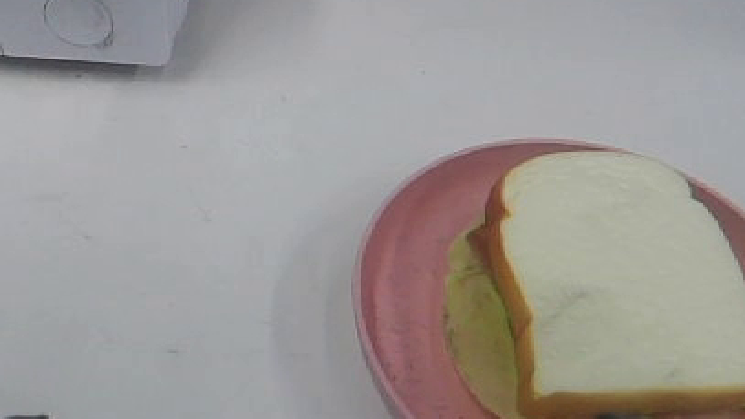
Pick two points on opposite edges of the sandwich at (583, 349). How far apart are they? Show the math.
True size ~ 12.6 cm
Edges: (484, 403), (737, 267)
Apparent size = sqrt((737 - 484)**2 + (403 - 267)**2) = 287 px
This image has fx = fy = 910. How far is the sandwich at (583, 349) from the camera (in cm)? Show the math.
Depth = focal length * true size / apparent size = 910 * 12.6 / 287 = 40.0 cm
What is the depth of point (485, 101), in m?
0.533
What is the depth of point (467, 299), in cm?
41.8
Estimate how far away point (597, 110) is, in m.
0.532
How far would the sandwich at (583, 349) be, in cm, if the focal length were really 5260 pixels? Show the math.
Depth = focal length * true size / apparent size = 5260 * 12.6 / 287 = 230.9 cm
